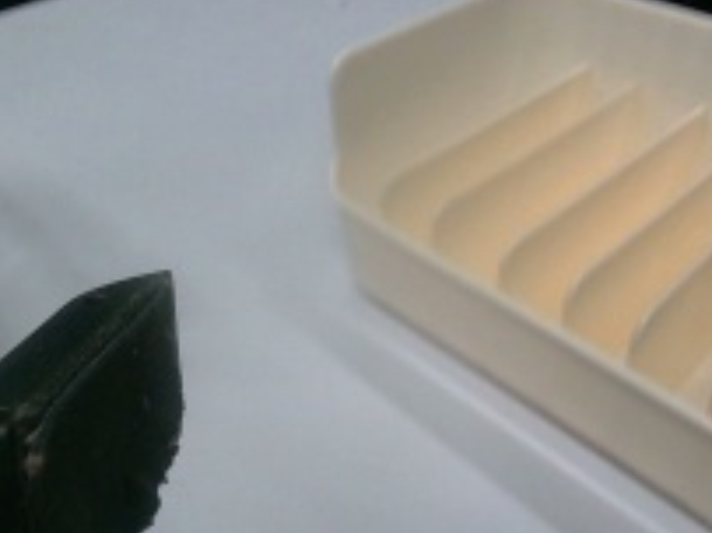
| point (292, 264) z distance from camera | 33.1 centimetres. |
| Distance (point (96, 426), point (573, 348)) | 17.0 centimetres. |
| point (545, 412) camera depth | 26.0 centimetres. |
| camera distance difference point (524, 383) vs point (573, 348) | 3.4 centimetres. |
| point (96, 426) vs point (310, 520) farther | Point (310, 520). |
| point (492, 397) camera range | 26.7 centimetres. |
| point (492, 397) / point (545, 412) distance | 1.9 centimetres. |
| point (292, 264) distance from point (524, 383) | 12.2 centimetres. |
